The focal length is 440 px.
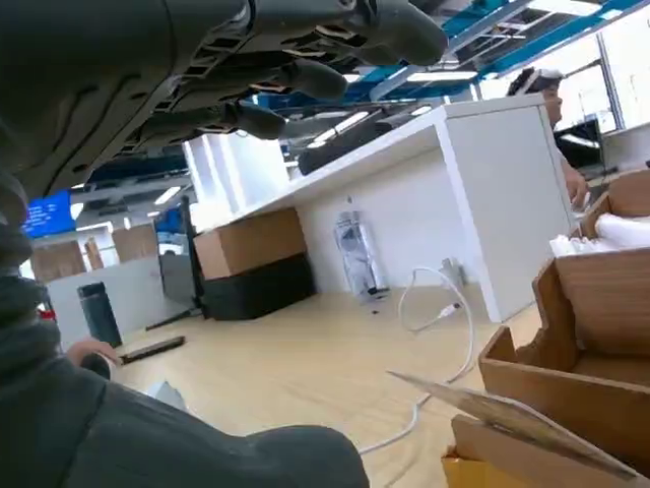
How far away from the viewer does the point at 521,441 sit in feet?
0.462

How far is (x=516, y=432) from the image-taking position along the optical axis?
14.4cm

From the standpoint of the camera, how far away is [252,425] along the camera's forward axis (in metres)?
0.391

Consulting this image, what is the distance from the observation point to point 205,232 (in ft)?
3.586
